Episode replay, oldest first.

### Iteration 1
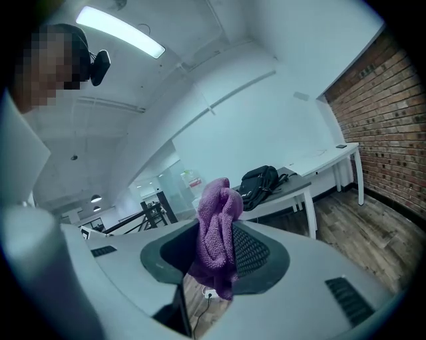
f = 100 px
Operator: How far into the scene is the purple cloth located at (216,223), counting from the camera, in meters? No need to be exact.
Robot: 0.1
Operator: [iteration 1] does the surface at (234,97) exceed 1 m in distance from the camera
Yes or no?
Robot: Yes
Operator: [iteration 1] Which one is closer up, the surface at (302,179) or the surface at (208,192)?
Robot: surface at (208,192)

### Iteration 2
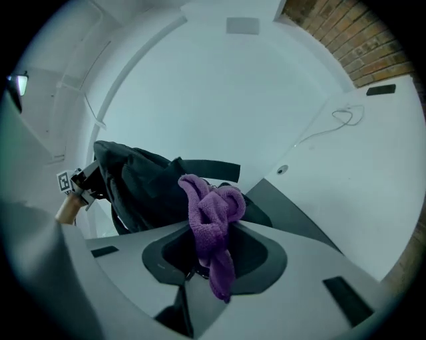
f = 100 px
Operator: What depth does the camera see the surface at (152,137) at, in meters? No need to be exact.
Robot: 0.6
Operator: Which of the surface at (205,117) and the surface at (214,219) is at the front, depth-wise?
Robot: surface at (214,219)
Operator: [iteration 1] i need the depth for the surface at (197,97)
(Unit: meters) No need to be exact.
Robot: 1.5
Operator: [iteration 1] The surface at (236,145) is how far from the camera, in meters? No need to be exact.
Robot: 1.5

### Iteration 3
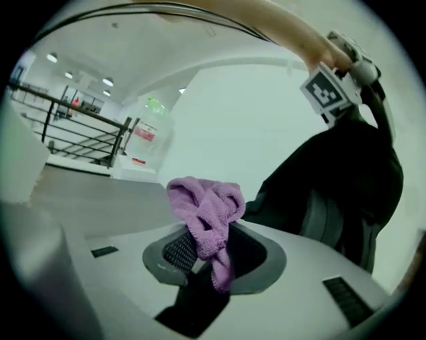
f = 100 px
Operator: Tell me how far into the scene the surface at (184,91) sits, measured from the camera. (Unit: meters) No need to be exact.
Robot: 0.9
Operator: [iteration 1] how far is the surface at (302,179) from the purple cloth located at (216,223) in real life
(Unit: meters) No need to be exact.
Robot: 0.9
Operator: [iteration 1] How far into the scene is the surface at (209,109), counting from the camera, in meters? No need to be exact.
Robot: 1.5

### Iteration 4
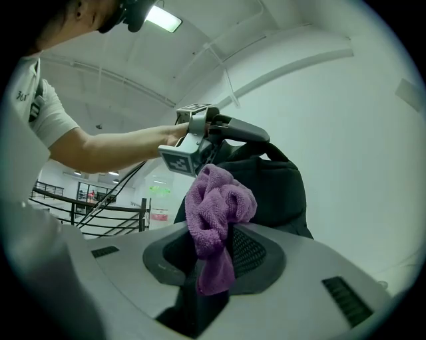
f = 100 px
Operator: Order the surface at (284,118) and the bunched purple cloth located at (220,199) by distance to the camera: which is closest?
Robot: bunched purple cloth located at (220,199)
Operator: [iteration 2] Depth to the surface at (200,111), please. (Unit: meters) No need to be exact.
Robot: 0.5
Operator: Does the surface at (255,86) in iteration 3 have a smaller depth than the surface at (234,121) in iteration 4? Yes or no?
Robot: No
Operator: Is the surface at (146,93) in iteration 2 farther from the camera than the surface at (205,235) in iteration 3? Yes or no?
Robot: Yes
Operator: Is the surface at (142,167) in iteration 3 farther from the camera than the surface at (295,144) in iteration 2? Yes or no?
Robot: Yes
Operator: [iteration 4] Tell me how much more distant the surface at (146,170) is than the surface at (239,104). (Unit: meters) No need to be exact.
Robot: 2.3
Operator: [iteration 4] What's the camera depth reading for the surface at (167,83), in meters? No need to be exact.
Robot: 1.6
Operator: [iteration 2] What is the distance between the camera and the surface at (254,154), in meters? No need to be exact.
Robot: 0.6
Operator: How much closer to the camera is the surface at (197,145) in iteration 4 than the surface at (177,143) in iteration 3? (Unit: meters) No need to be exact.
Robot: 0.7
